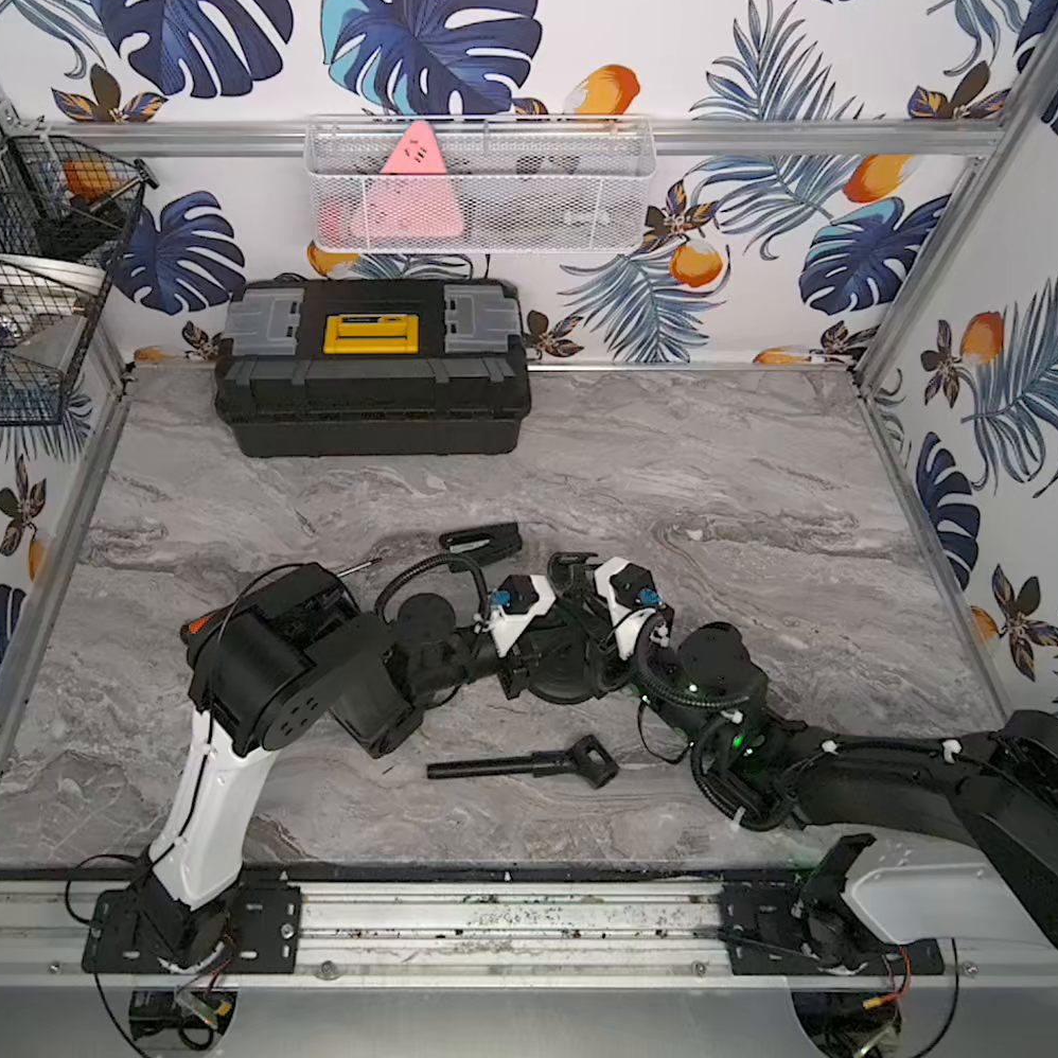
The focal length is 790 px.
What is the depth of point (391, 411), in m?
1.03
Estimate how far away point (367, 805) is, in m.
0.84
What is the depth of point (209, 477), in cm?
111.7
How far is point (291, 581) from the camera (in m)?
0.61
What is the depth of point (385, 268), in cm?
113.3
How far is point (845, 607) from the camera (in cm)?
98.3
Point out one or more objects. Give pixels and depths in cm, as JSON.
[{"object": "pink triangular object", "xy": [411, 191], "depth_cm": 93.8}, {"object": "black plastic toolbox", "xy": [307, 367], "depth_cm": 99.3}]
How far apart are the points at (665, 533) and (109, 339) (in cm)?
87.0
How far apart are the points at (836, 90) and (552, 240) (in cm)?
37.3
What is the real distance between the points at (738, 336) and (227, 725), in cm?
98.7
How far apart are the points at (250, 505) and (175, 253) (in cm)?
36.8
